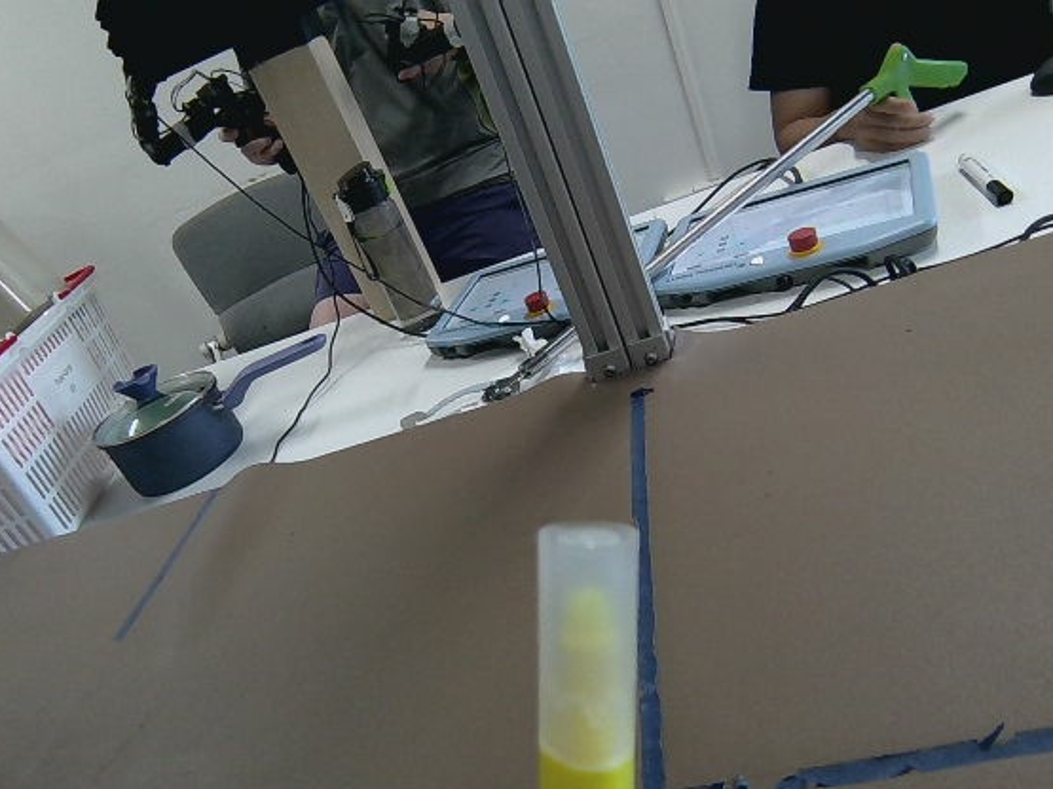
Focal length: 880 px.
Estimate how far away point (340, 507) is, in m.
0.680
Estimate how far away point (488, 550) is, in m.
0.553
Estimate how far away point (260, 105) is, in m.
1.224
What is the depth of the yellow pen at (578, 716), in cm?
13.9
